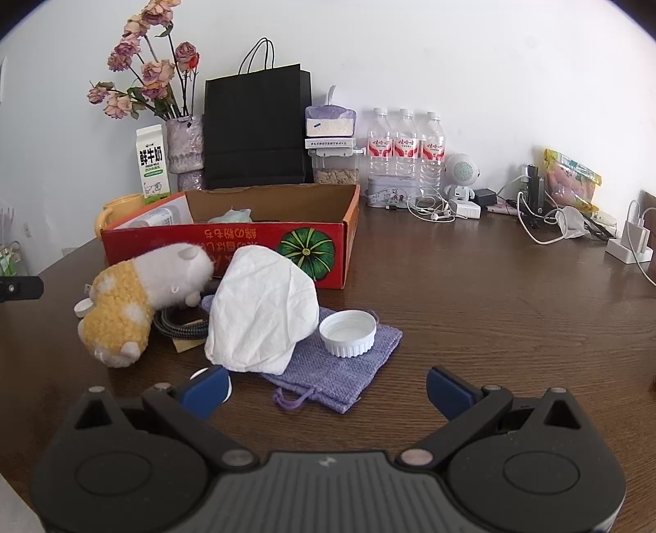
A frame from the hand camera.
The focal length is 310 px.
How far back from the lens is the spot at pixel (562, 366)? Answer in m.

0.198 m

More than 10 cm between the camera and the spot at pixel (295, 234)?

yes

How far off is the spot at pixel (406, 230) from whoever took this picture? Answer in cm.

48.8 cm

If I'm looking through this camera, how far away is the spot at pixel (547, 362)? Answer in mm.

205 mm

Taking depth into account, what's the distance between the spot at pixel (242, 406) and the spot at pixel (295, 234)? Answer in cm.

16.7 cm

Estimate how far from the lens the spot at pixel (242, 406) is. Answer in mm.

182 mm

